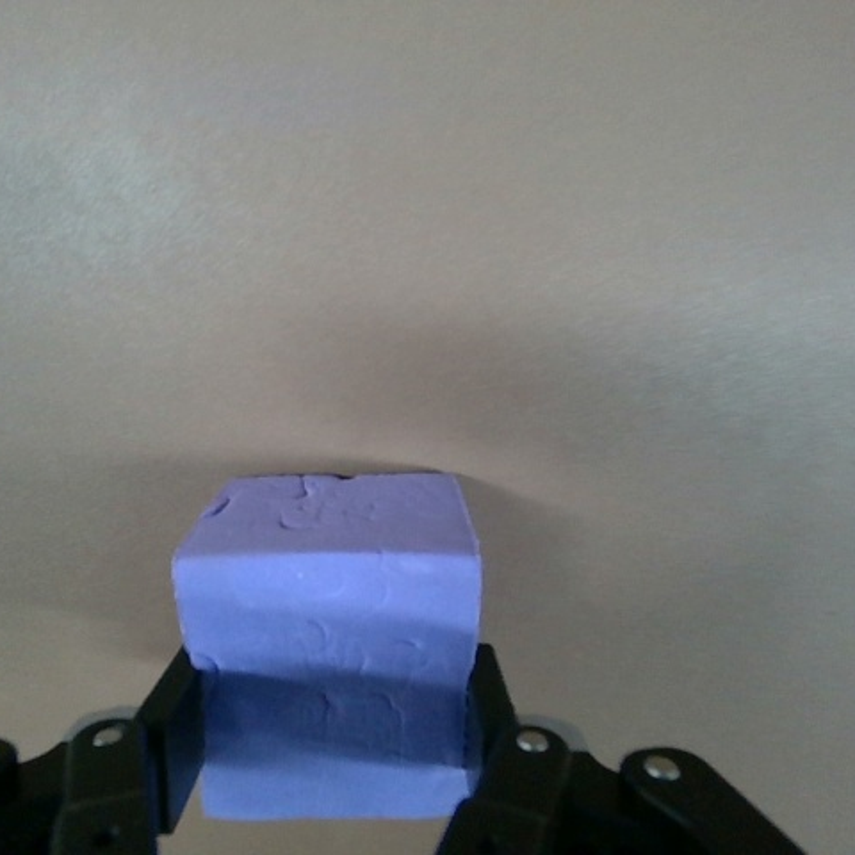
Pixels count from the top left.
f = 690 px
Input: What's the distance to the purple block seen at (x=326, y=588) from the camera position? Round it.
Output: 14 centimeters
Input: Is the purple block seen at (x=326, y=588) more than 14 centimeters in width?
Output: no
